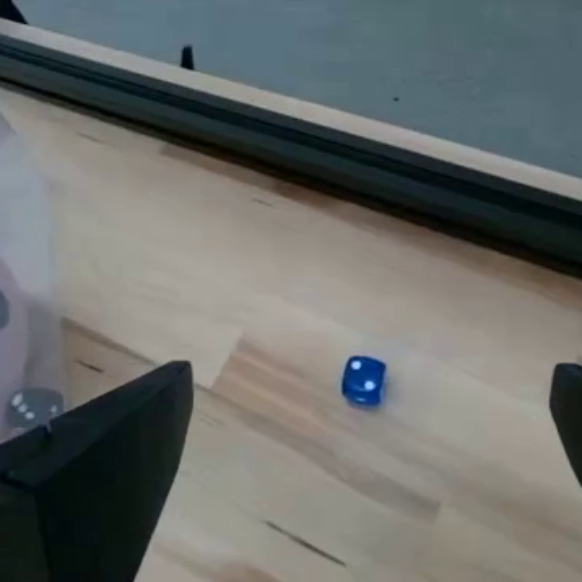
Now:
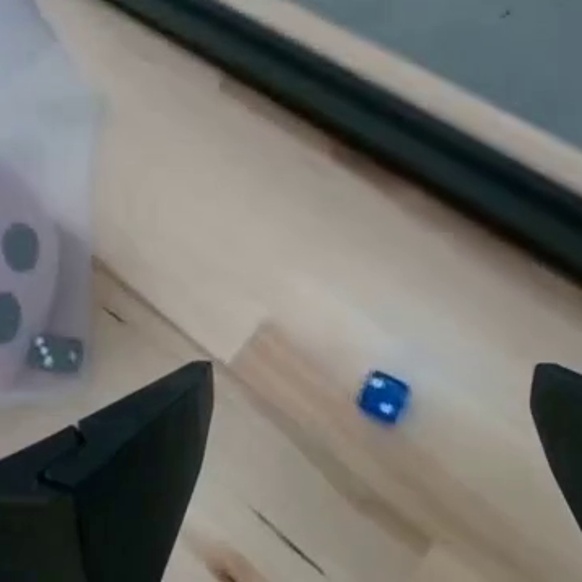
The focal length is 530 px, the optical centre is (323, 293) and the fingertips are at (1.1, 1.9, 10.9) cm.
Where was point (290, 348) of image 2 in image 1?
[266, 359]
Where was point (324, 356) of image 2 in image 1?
[300, 359]
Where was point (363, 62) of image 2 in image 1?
[295, 110]
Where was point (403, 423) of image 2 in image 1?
[387, 400]
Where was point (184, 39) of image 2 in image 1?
[126, 117]
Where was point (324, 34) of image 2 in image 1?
[254, 95]
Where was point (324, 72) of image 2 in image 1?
[261, 119]
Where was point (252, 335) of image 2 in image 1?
[229, 357]
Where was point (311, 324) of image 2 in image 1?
[282, 334]
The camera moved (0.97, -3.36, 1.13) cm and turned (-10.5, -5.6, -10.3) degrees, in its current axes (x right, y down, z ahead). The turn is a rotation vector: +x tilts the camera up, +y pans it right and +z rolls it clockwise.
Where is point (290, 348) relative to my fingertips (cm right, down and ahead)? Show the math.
In image 1: (266, 359)
Lens distortion: small
Corrected for the turn = (266, 359) rotated by (10.5, 5.6, 10.3) degrees = (316, 255)
Disparity in y = 255 − 348 = -93 px
Pixels from centre = 255 − 293 = -38 px
Depth = (focal length × move down − pixels from centre × move ahead) ÷ disparity = (530 × (-3.36) − (-38) × 1.13) ÷ (-93) = (-1780.8 − (-42.94)) ÷ (-93) = -1737.86 ÷ (-93) = 18.7 cm
Right of the camera = (x − centre x) × depth ÷ focal length = (290 − 323) × 18.7 ÷ 530 = -1.2 cm
Down from the camera = (y − centre y) × depth ÷ focal length = (348 − 293) × 18.7 ÷ 530 = 1.9 cm
Offset = (right, down, depth) − fingertips = (-1.2, 1.9, 18.7) − (1.1, 1.9, 10.9) = (-2.3, 0.0, 7.8) cm
Would the fingertips close on that exact spot? no
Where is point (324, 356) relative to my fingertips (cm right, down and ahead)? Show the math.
In image 1: (300, 359)
Lens distortion: small
Corrected for the turn = (300, 359) rotated by (10.5, 5.6, 10.3) degrees = (349, 261)
Disparity in y = 261 − 356 = -95 px
Pixels from centre = 261 − 293 = -32 px
Depth = (focal length × move down − pixels from centre × move ahead) ÷ disparity = (530 × (-3.36) − (-32) × 1.13) ÷ (-95) = (-1780.8 − (-36.16)) ÷ (-95) = -1744.64 ÷ (-95) = 18.4 cm
Right of the camera = (x − centre x) × depth ÷ focal length = (324 − 323) × 18.4 ÷ 530 = 0.0 cm
Down from the camera = (y − centre y) × depth ÷ focal length = (356 − 293) × 18.4 ÷ 530 = 2.2 cm
Offset = (right, down, depth) − fingertips = (0.0, 2.2, 18.4) − (1.1, 1.9, 10.9) = (-1.1, 0.3, 7.5) cm
Would the fingertips close on that exact spot? no
